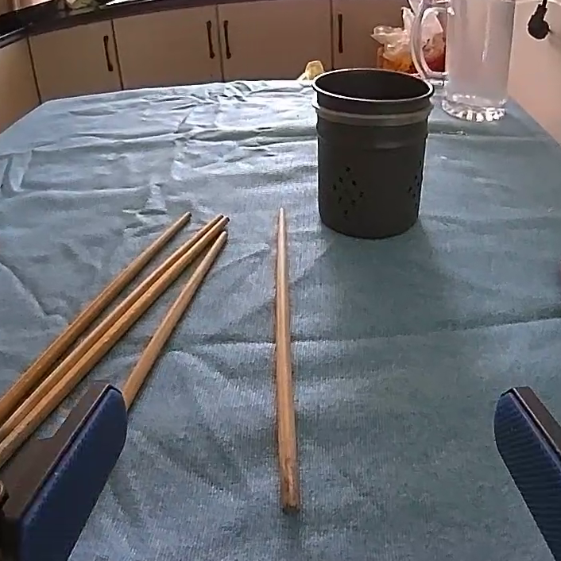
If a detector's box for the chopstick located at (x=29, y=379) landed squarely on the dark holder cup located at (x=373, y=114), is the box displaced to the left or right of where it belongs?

right

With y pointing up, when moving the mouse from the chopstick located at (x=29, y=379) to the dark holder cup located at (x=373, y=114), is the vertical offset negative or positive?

positive

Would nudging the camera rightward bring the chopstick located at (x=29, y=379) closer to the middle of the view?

no

